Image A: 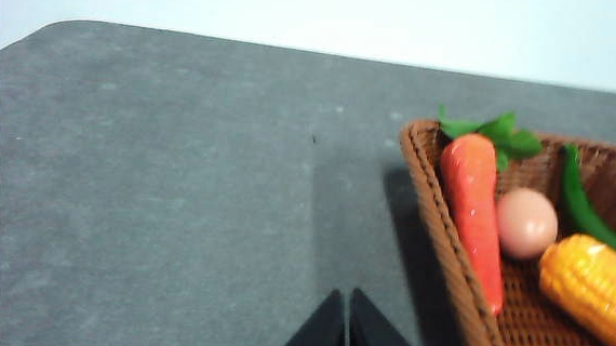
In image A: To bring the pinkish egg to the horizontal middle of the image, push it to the left.
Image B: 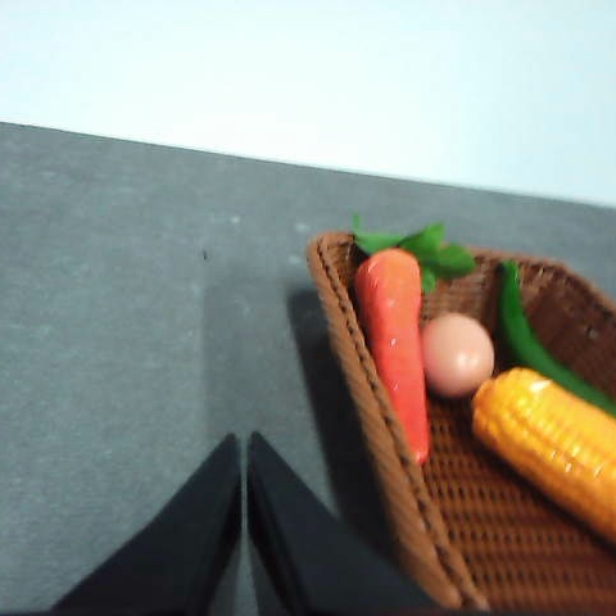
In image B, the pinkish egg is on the right.
